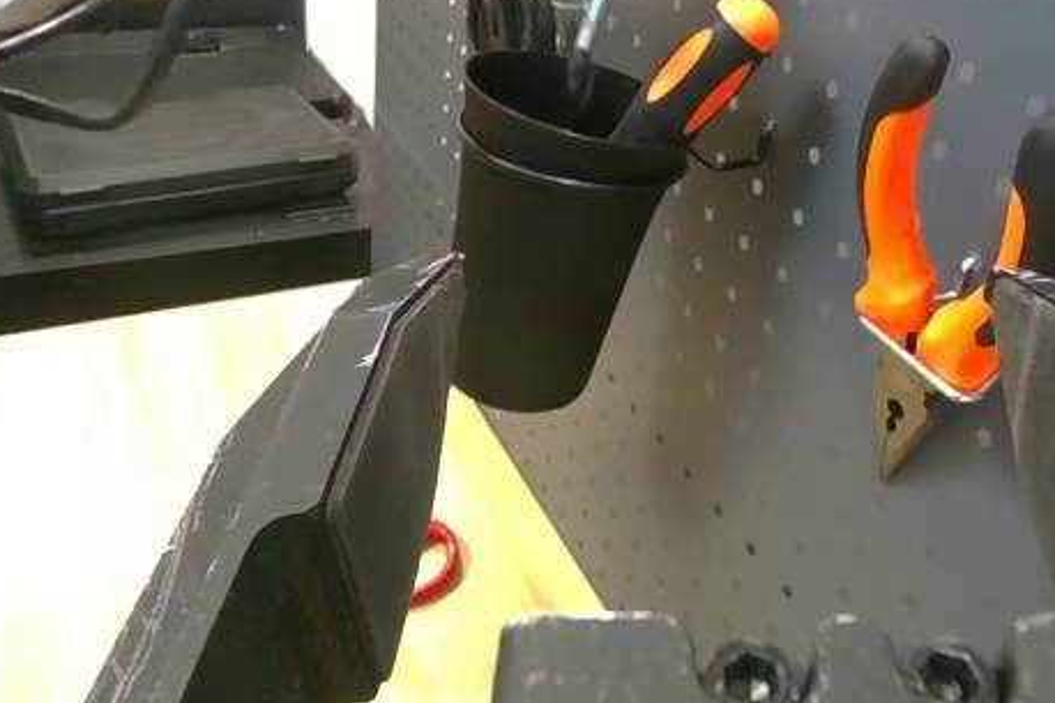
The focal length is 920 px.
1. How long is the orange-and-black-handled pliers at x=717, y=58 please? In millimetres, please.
59 millimetres
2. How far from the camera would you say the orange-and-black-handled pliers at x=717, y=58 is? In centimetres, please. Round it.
28 centimetres
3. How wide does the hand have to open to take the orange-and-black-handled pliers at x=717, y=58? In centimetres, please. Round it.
2 centimetres
